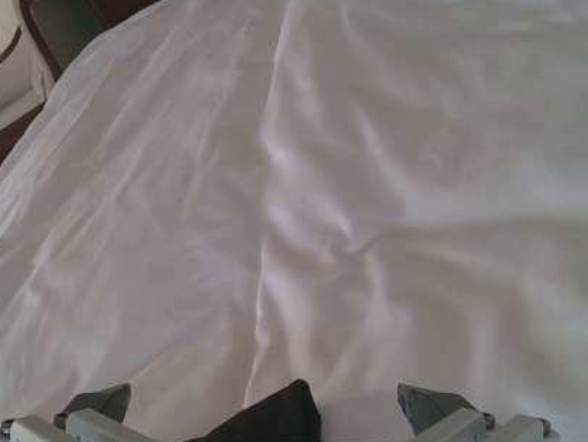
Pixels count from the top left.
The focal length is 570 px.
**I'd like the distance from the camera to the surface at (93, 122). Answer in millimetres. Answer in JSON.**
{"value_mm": 851}

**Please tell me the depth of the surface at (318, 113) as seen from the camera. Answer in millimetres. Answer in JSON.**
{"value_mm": 481}

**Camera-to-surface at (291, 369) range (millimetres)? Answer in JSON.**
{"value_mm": 304}

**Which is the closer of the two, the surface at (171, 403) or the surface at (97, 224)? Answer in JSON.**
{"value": "surface at (171, 403)"}

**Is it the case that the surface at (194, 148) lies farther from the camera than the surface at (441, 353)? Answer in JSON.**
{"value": true}

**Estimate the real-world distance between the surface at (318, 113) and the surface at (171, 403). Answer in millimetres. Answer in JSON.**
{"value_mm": 266}

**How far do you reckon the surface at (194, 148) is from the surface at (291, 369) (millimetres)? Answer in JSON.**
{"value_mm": 313}

